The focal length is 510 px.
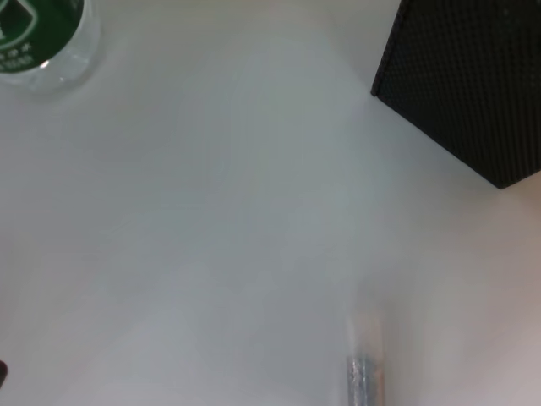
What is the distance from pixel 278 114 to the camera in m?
0.230

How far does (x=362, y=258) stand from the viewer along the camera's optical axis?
0.709 ft

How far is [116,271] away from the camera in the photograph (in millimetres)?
220

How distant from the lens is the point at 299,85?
232 mm

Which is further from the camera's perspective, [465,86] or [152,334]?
[152,334]

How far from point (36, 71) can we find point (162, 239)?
8.6cm

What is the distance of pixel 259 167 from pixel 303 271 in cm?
5.0

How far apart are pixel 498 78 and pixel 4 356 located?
0.215 m

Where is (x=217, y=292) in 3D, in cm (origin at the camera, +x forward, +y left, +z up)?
(21.6, 2.5, -3.7)

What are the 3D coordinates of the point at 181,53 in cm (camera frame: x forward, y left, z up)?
(23.7, 4.4, 6.9)

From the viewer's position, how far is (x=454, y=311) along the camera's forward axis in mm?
211

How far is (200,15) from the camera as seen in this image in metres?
0.240

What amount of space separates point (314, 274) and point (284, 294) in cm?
1.5

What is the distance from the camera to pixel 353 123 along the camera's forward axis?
0.745 feet

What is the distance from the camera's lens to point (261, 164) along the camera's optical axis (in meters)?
0.226

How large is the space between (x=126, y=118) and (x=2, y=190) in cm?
6.3

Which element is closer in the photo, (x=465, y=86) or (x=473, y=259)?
(x=465, y=86)

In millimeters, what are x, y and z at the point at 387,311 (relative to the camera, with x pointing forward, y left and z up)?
(212, -46, -44)

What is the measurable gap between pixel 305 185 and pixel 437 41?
3.34 inches

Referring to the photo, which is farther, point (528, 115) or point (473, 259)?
point (473, 259)

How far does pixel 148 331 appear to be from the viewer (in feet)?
0.705
